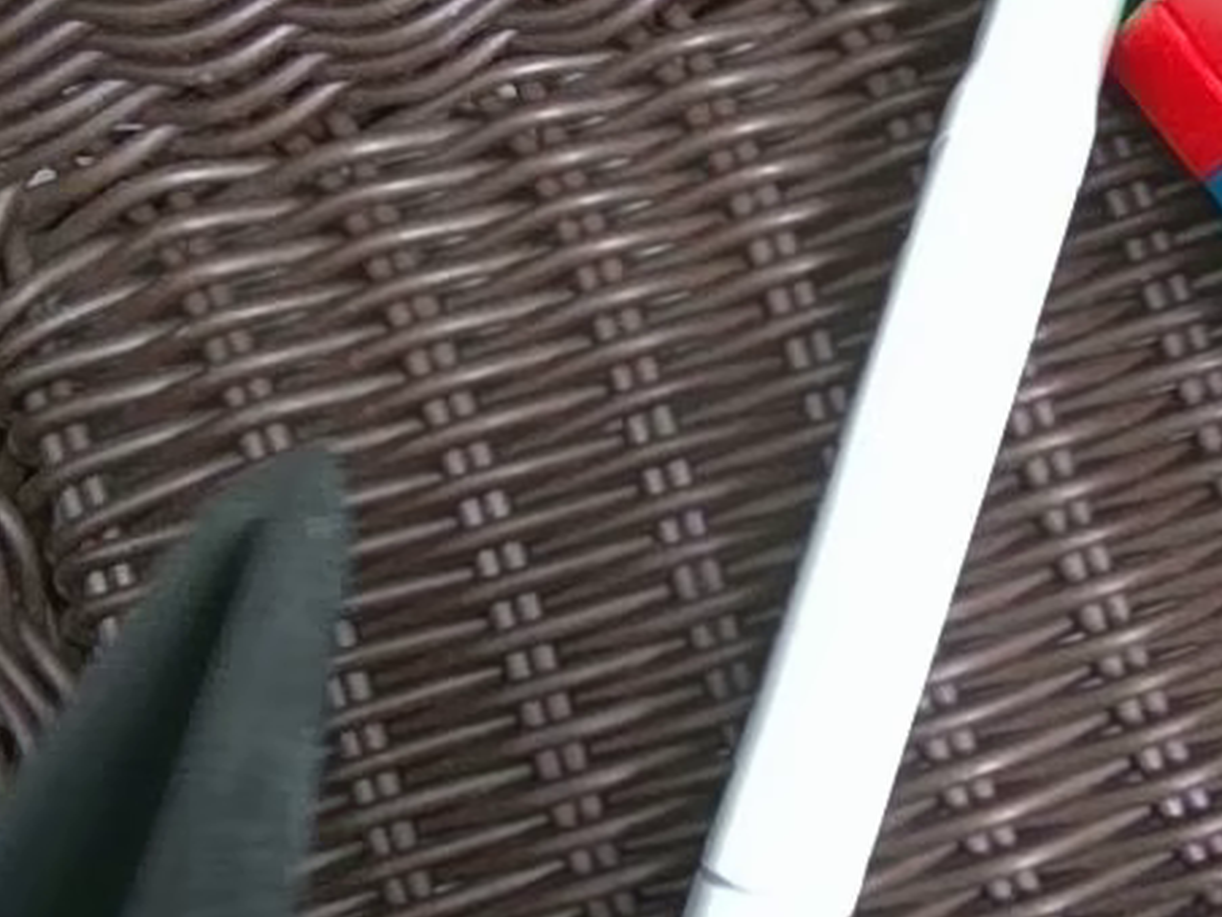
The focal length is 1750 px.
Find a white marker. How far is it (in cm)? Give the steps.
Location: (1015, 136)
Endpoints: (816, 522), (960, 569)
Size in the image = sqrt((960 - 816)^2 + (569 - 522)^2) = 151 px
Actual size ≈ 1.6 cm
Depth = focal length * actual size / size in the image = 1750 * 1.6 / 151 = 18.5 cm
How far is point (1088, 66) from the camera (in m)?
0.185
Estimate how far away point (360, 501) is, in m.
0.198
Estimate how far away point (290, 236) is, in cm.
20.1
